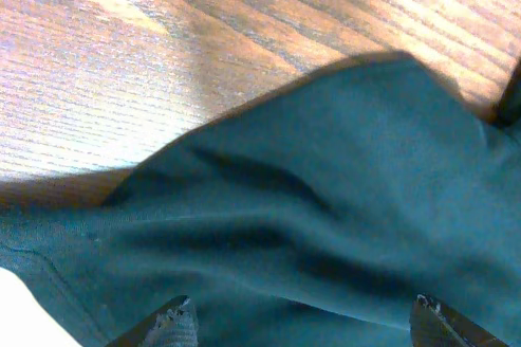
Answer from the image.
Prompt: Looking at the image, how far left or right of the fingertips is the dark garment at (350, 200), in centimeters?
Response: Right by 3.2 cm.

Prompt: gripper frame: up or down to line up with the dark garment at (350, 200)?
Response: Down.

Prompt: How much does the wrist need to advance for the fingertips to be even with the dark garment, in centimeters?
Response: 14.3 cm.

